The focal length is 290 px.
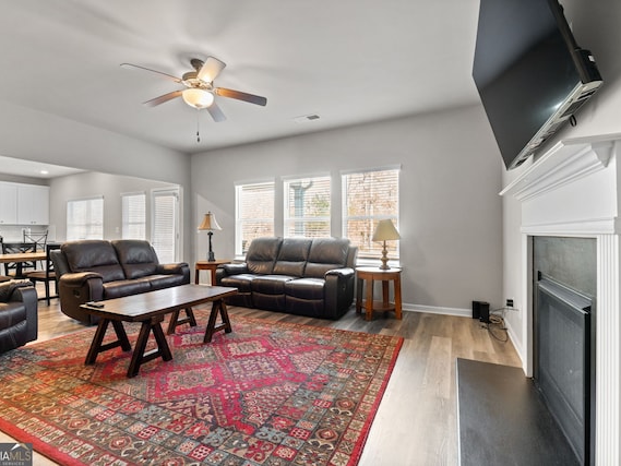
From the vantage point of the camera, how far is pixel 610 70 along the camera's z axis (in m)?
1.13

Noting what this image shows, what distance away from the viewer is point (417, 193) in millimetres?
4066

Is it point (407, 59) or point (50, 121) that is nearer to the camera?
point (407, 59)

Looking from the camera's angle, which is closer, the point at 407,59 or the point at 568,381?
the point at 568,381

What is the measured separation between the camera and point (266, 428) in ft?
5.31

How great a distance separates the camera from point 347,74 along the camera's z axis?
301 centimetres

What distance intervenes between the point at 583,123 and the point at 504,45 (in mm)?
538

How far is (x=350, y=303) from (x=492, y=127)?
274 centimetres

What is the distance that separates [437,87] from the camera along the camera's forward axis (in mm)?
3266

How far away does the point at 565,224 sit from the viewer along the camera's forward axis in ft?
4.55

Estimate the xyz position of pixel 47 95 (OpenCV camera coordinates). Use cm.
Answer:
(-309, -161, 347)

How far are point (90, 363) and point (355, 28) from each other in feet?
11.3

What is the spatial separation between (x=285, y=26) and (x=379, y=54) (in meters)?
0.89

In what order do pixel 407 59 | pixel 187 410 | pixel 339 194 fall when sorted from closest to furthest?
pixel 187 410 < pixel 407 59 < pixel 339 194

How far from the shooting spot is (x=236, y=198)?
5.56 meters

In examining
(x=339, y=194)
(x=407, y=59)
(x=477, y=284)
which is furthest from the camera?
(x=339, y=194)

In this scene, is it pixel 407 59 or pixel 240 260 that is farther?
pixel 240 260

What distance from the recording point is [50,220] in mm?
8456

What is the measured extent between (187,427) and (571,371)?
6.58 ft

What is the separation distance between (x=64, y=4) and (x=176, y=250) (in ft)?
15.1

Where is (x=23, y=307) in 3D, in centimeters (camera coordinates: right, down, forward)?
(-257, 67, 265)

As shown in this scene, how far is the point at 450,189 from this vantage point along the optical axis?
3.88 meters

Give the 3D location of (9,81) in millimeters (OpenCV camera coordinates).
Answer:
(-3204, -1613, 3149)
